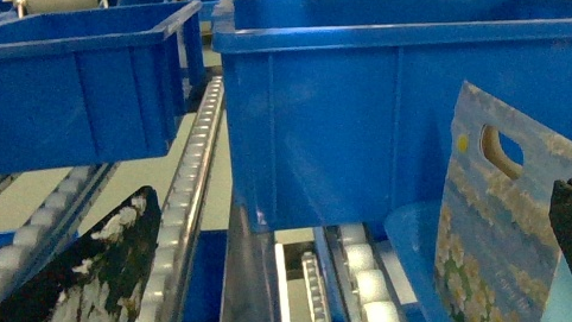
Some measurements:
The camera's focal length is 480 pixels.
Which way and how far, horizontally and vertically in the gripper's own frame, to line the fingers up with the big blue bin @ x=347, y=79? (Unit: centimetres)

1.7 cm right, then 10.8 cm down

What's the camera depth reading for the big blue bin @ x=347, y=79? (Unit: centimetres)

36.8 cm

